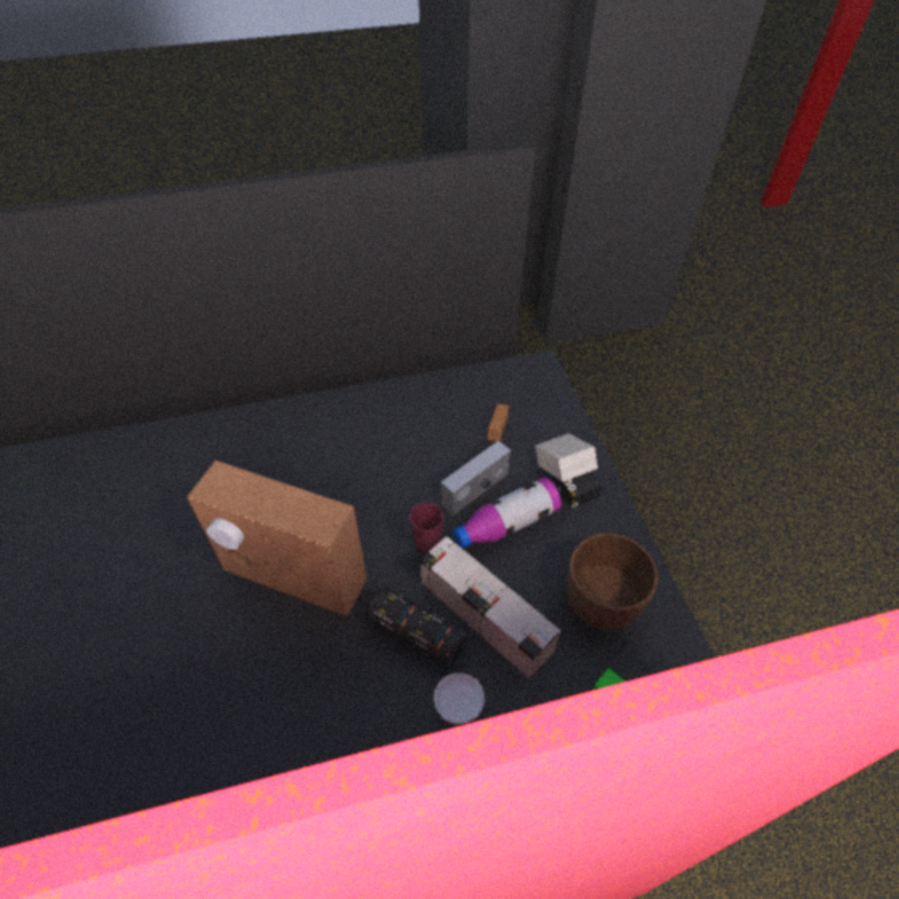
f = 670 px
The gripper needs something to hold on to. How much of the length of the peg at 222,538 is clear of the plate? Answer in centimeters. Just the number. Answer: 1.4
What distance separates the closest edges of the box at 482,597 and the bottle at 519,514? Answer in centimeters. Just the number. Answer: 2.3
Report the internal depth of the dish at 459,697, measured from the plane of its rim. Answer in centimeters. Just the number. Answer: 1.5
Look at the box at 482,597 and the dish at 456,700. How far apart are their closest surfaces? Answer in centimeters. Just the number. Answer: 5.5
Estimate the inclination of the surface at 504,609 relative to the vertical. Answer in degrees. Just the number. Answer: 90
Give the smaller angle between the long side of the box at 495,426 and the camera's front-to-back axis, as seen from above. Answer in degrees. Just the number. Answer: 17
